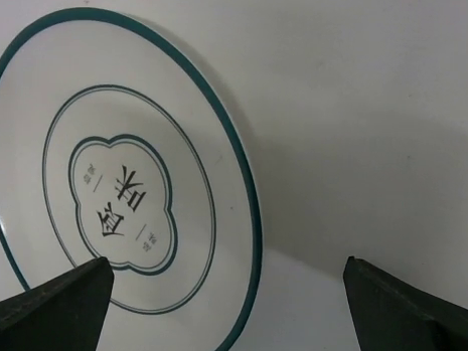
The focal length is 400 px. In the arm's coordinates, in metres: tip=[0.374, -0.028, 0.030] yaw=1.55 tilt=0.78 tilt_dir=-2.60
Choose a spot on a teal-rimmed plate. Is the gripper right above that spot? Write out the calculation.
Teal-rimmed plate: at (114, 156)
Spot straight below the gripper: (248, 251)
Error right in the picture ≈ -0.076 m
Error up in the picture ≈ 0.036 m
Picture right, in the arm's axes = (cos(yaw), sin(yaw)) = (cos(1.55), sin(1.55)) = (0.021, 1.000)
Picture up, in the arm's axes = (-sin(yaw), cos(yaw)) = (-1.000, 0.021)
Move = error right · picture right + error up · picture up = -0.076 · (0.021, 1.000) + 0.036 · (-1.000, 0.021) = (-0.038, -0.075) m
Target = tip + move = (0.374, -0.028) + (-0.038, -0.075) = (0.336, -0.103) m
Distance to move = √((-0.038)² + (-0.075)²) = 0.084 m
Lined up (within 0.02 m)? 0.084 ≥ 0.02, so no
